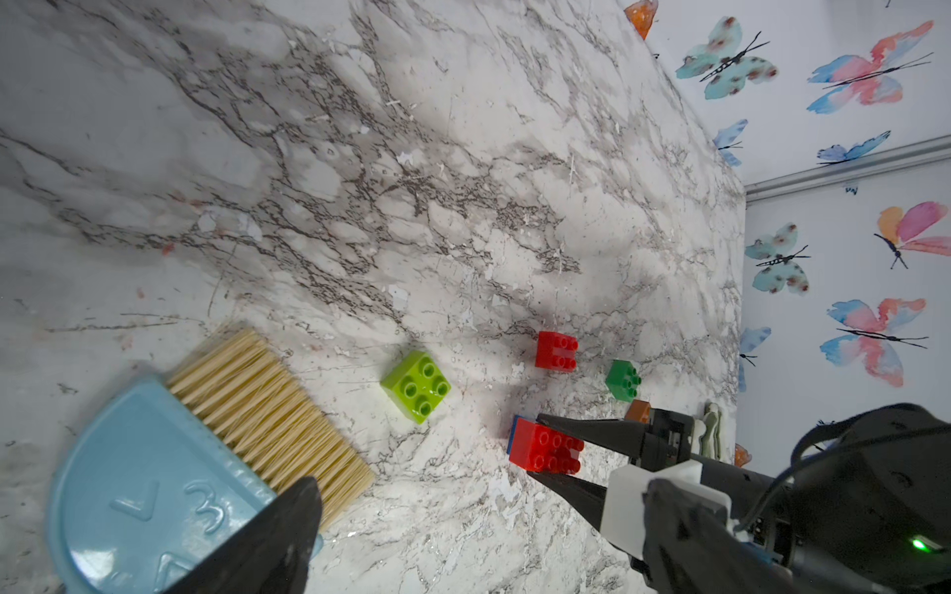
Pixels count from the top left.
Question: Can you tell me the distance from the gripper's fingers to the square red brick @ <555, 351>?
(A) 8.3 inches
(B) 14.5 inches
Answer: A

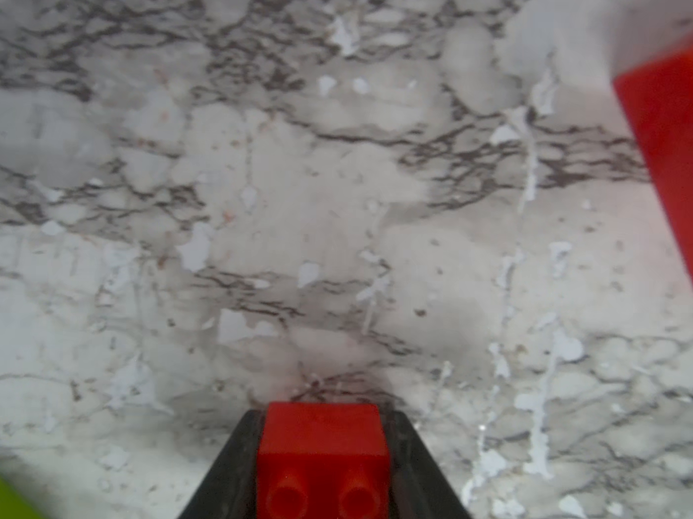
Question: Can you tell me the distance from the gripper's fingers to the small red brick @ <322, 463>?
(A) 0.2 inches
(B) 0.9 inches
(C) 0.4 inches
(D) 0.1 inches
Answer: B

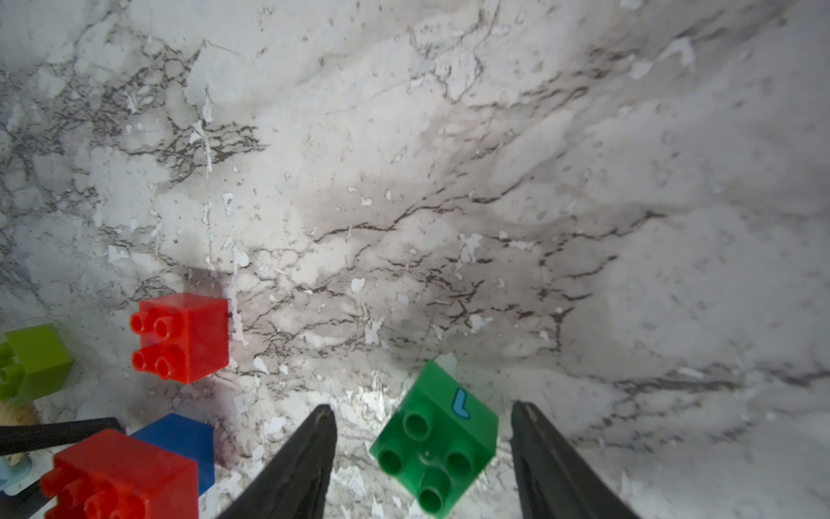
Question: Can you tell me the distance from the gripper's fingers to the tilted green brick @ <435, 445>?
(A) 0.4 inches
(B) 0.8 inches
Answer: A

